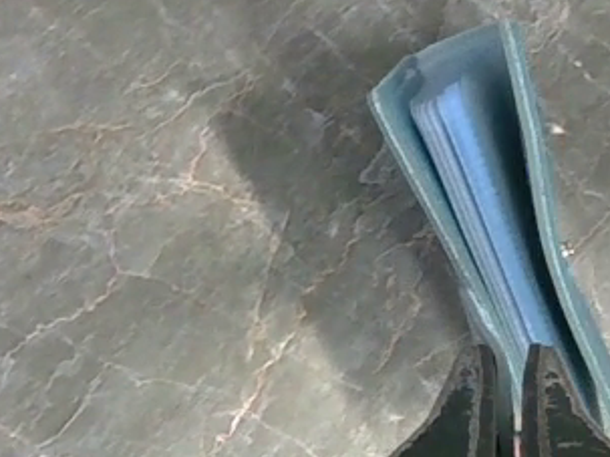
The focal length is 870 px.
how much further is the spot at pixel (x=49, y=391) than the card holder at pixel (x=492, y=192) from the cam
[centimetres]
Approximately 3.9 centimetres.
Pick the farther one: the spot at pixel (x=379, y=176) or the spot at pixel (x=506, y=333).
The spot at pixel (x=379, y=176).
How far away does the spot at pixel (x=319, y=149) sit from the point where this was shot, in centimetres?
Approximately 21.9 centimetres.
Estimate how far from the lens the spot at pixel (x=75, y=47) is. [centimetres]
Approximately 20.1 centimetres.
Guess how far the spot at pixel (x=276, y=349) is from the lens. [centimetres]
Approximately 21.9 centimetres.
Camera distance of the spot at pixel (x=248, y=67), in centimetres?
Approximately 21.3 centimetres.
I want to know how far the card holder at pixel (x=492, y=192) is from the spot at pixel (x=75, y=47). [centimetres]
Approximately 9.5 centimetres.
